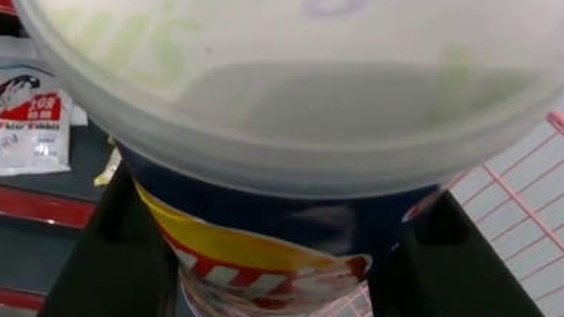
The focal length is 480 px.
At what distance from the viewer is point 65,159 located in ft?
2.17

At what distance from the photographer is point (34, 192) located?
2.113 ft

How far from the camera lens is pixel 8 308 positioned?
986 mm

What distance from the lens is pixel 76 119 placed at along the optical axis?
0.68 metres

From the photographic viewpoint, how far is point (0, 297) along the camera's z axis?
3.169 ft
